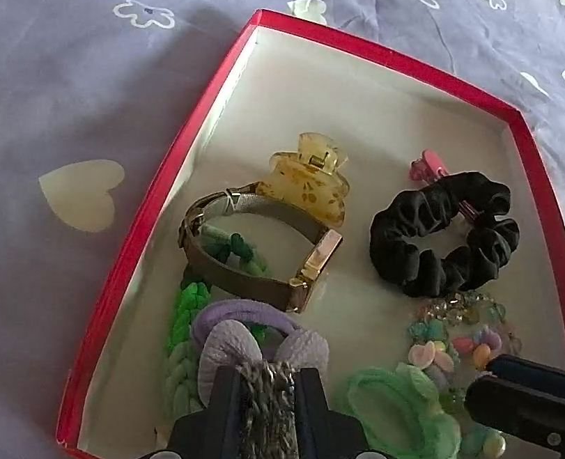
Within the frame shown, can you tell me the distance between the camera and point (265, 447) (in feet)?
0.391

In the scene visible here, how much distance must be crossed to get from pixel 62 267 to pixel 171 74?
131 mm

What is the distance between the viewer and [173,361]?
0.128m

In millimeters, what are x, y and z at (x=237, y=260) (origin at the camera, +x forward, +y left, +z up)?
(163, 17, -12)

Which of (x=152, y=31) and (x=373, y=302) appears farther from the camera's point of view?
(x=152, y=31)

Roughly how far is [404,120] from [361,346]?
6.62 inches

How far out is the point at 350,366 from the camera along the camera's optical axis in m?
0.158

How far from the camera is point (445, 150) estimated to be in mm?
265

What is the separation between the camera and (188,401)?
120mm

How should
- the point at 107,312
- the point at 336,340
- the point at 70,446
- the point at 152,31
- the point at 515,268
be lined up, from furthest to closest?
the point at 152,31 > the point at 515,268 > the point at 336,340 > the point at 107,312 > the point at 70,446

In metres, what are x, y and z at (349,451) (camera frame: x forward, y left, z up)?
(0.081, -0.014, -0.046)

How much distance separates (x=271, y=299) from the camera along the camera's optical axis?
0.152 m

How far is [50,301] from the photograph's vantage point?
13.4 cm

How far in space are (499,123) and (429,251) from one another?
7.14 inches

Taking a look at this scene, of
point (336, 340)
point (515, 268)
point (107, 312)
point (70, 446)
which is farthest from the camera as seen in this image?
point (515, 268)

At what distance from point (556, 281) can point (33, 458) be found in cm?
25.5

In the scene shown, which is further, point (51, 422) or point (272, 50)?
point (272, 50)

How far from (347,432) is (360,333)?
83 millimetres

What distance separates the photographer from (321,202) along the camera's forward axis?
189mm

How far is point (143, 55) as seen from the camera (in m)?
0.226

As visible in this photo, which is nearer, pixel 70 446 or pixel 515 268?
pixel 70 446

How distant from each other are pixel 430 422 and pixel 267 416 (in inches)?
2.36

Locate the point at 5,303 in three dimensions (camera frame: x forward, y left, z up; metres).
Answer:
(0.127, 0.097, -0.024)
